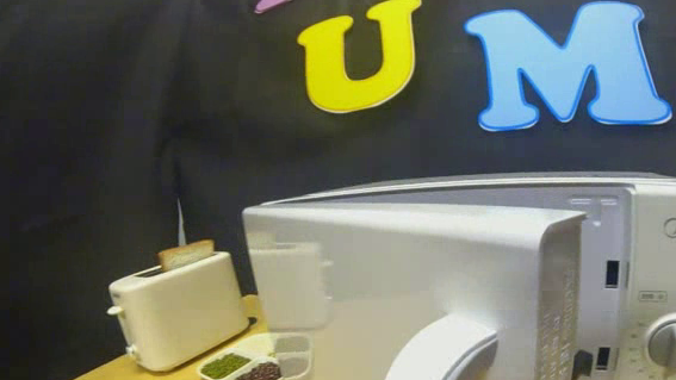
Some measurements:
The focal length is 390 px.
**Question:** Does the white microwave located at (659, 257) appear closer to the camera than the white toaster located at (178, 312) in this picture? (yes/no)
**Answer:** Yes

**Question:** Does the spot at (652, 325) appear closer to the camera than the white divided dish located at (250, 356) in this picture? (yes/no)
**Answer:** Yes

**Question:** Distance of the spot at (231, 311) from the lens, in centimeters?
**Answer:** 61.3

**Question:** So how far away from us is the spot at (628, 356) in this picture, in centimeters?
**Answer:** 17.6

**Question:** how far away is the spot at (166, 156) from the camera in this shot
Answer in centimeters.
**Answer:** 108.7

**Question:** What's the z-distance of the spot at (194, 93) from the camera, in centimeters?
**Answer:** 107.8

